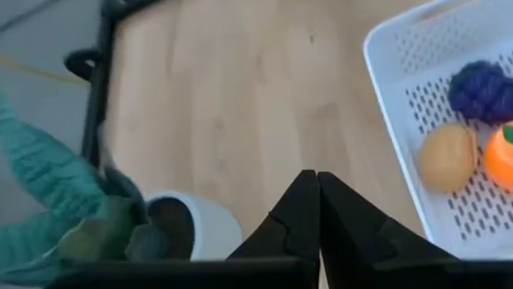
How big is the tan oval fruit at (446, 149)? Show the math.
Real span ≈ 5.5 cm
Opposite edges: (446, 124), (446, 192)
Span in the image = 192 − 124 = 68 px
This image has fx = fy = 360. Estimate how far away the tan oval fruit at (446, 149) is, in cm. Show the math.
Distance from the camera = focal length × real span / span in the image = 360 × 5.5 / 68 = 29.1 cm
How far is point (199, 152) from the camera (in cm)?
43.1
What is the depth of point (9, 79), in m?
2.38
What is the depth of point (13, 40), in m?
2.56
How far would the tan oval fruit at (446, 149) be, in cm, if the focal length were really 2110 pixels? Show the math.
Distance from the camera = focal length × real span / span in the image = 2110 × 5.5 / 68 = 170.7 cm
